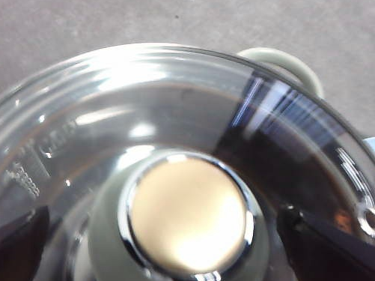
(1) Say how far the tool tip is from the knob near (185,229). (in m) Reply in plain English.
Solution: The gap between the jaw tips and the knob near (185,229) is about 0.021 meters.
